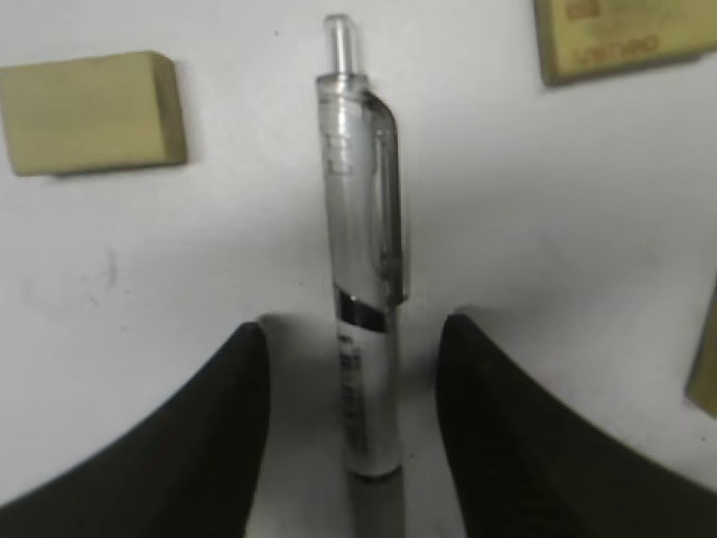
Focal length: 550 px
The camera is separated from the surface at (29, 157) by 0.107 meters.
Between the surface at (599, 474) and the surface at (210, 287), the one more in the foreground is the surface at (599, 474).
The surface at (29, 157) and the surface at (192, 253) sit about 0.035 meters from each other.
From where the picture was taken, the surface at (504, 343) is about 0.118 meters away.
A string stretched from the surface at (210, 287) to the pen at (365, 281) would measure 0.035 meters.
The pen at (365, 281) lies at roughly 0.111 meters from the camera.
The surface at (191, 43) sits 0.111 meters from the camera.
